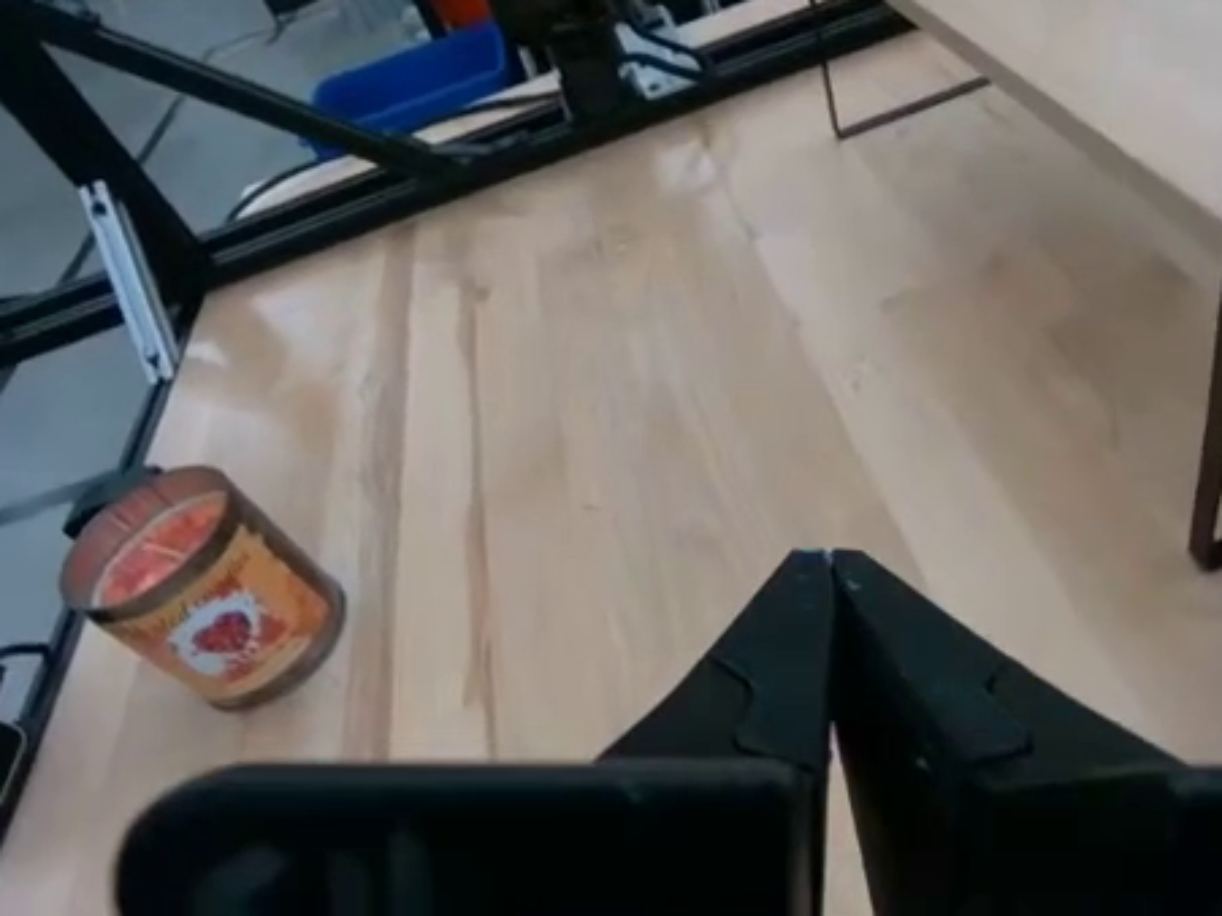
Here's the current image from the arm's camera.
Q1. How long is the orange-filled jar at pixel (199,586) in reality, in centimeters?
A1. 11.4 cm

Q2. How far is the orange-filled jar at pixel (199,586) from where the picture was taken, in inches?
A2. 14.1 in

